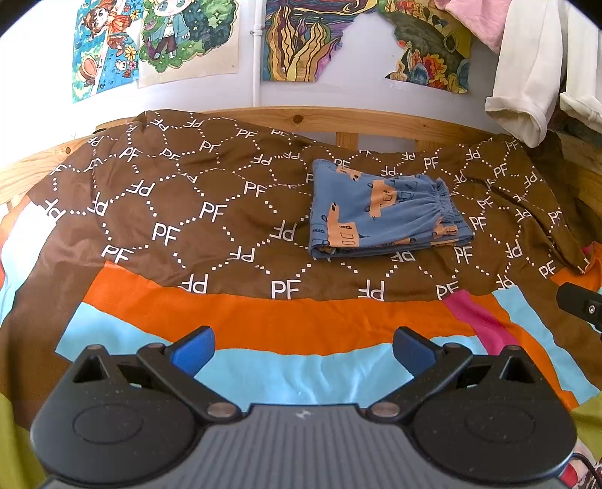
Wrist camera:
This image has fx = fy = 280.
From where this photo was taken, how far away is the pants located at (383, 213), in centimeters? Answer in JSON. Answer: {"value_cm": 35.3}
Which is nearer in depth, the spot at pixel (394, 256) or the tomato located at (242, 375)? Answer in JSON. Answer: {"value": null}
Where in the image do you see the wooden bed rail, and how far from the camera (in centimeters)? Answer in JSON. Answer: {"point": [338, 120], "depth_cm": 54.6}
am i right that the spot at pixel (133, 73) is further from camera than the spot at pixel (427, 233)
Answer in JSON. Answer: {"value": true}
